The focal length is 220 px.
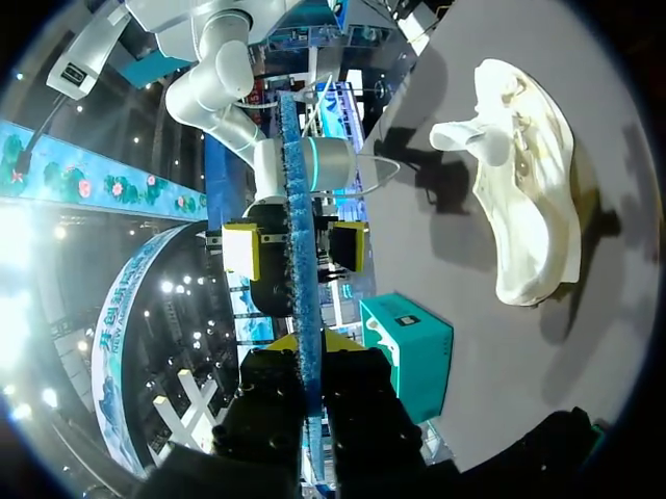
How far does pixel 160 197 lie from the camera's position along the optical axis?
141.51 inches

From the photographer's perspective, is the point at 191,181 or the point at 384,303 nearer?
the point at 384,303

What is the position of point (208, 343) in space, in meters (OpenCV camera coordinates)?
(-3.275, 2.638, 5.101)

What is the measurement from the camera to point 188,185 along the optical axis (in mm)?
4643

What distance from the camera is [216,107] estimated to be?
13.27 inches

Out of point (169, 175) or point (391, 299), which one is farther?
point (169, 175)

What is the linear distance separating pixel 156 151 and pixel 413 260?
5.362m

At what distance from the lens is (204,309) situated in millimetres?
5194

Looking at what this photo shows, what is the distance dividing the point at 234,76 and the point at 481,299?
0.613 m

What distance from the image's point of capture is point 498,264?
0.590ft

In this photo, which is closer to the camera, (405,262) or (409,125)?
(409,125)

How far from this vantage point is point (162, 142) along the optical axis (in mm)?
3587

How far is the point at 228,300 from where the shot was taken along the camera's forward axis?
5895 millimetres

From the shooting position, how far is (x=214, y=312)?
562.9 cm

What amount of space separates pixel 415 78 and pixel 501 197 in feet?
1.255

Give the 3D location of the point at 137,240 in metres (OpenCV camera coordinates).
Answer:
(-3.822, -0.168, 3.252)

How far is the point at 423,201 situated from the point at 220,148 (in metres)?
2.561
